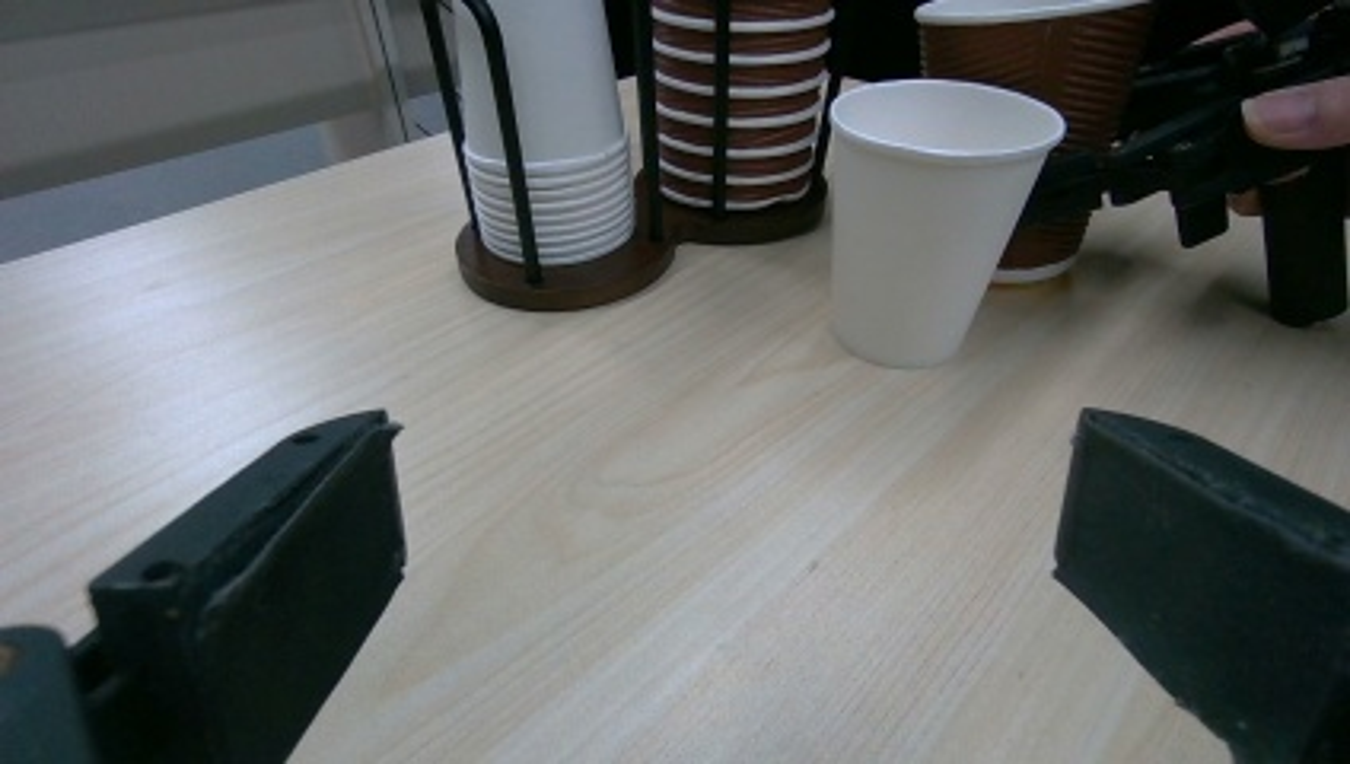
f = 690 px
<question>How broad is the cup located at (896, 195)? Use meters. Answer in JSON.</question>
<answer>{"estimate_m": 0.061}</answer>
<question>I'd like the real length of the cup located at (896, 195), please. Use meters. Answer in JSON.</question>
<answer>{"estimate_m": 0.105}</answer>
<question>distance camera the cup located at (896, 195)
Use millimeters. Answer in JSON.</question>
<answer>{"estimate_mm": 224}</answer>
